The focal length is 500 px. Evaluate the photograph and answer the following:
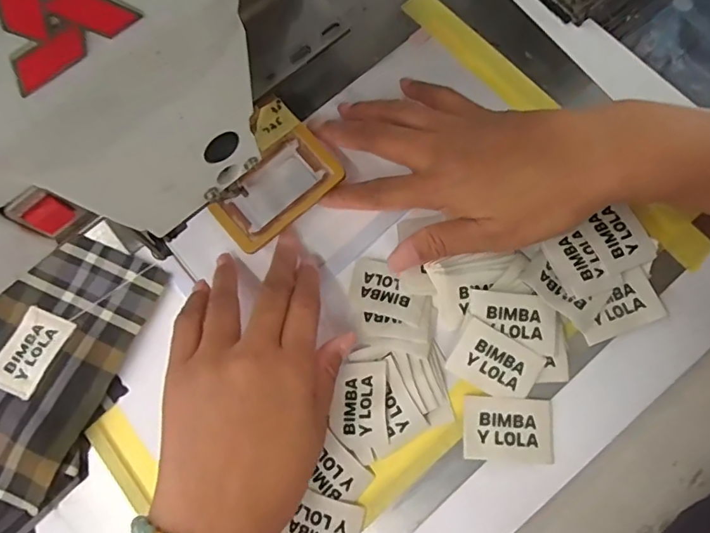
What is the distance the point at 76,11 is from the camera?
13.6 centimetres

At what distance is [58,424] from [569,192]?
0.313 meters

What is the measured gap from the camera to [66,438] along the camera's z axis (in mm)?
299

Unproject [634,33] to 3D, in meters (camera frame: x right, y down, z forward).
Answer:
(0.196, -0.162, 0.340)

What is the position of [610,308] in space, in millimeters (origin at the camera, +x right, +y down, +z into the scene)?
(150, 25, 285)

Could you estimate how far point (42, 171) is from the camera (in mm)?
174

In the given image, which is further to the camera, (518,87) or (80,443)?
(518,87)

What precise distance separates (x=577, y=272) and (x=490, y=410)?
9.3cm

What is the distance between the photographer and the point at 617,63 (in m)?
0.337

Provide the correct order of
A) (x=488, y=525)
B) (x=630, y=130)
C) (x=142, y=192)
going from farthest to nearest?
1. (x=488, y=525)
2. (x=630, y=130)
3. (x=142, y=192)

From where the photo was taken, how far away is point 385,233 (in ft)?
1.048

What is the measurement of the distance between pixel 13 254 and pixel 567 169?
0.803ft

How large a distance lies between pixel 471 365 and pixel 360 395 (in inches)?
2.58

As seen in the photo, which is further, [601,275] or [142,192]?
[601,275]

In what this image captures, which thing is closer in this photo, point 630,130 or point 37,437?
point 630,130

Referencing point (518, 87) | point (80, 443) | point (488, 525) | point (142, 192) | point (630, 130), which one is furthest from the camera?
point (518, 87)

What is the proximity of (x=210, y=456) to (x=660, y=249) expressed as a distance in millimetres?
276

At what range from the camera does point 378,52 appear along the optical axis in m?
0.359

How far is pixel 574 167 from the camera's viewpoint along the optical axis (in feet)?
0.807

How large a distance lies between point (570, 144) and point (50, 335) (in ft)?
1.054

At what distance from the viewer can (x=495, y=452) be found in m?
0.275

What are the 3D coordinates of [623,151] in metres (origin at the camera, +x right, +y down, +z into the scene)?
(0.132, -0.056, 0.239)

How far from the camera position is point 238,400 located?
23.6 centimetres
